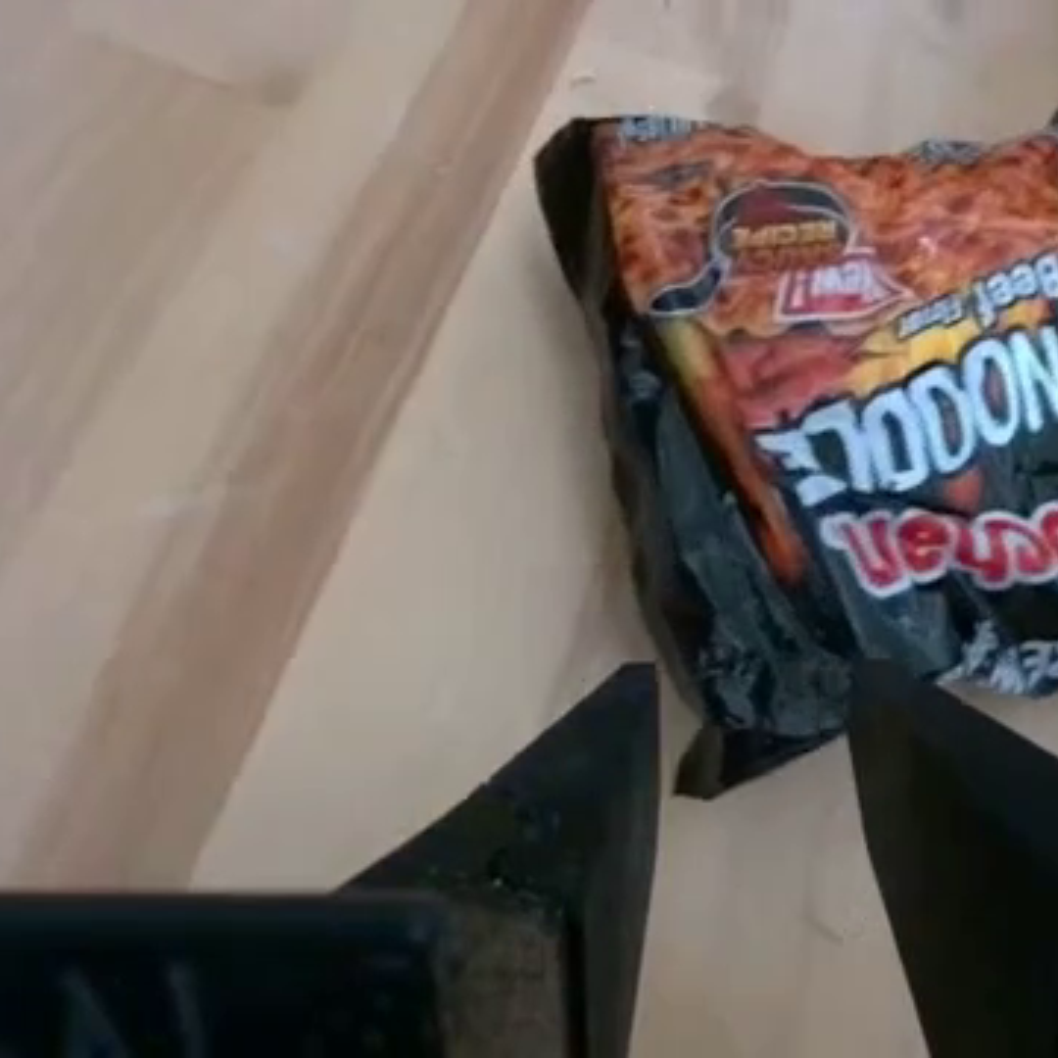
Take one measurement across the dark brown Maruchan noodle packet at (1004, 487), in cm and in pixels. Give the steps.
Real span ≈ 10.9 cm
Opposite edges: (922, 144), (1054, 692)
Apparent span = √((1054 − 922)² + (692 − 144)²) = 564 px
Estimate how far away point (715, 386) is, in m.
0.154
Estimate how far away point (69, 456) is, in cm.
15.3
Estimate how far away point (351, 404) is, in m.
0.169
